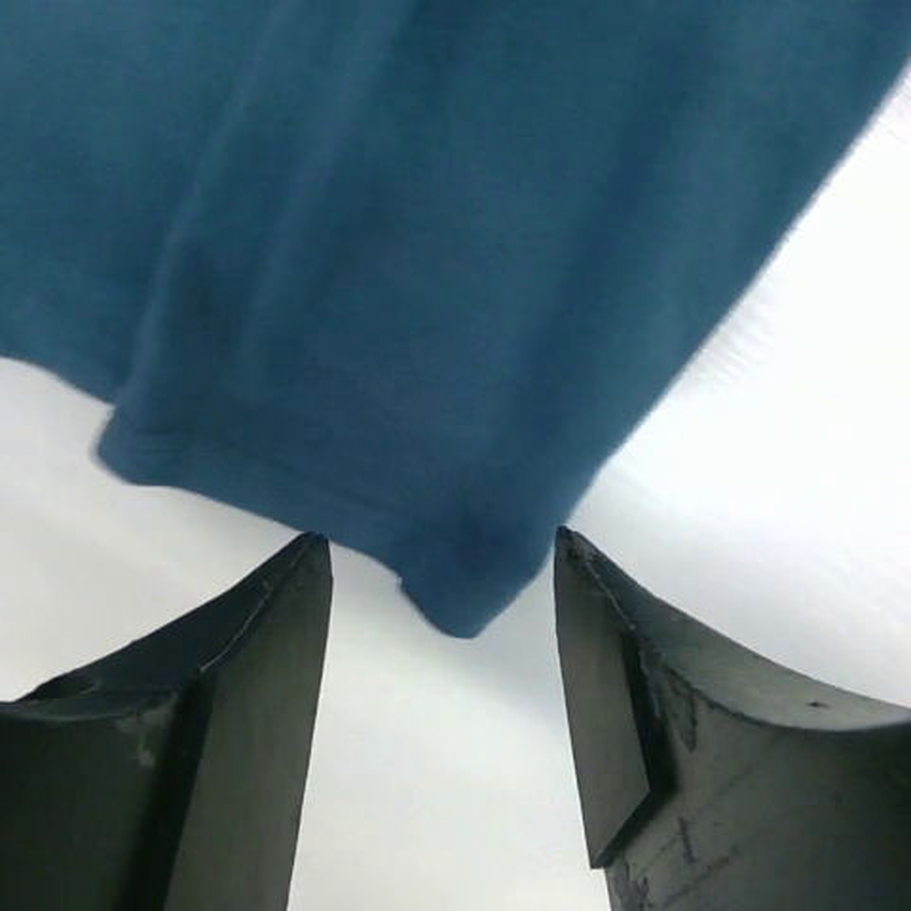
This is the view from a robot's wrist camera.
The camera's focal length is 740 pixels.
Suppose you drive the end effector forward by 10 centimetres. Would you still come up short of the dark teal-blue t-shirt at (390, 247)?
no

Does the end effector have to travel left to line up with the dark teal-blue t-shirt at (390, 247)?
yes

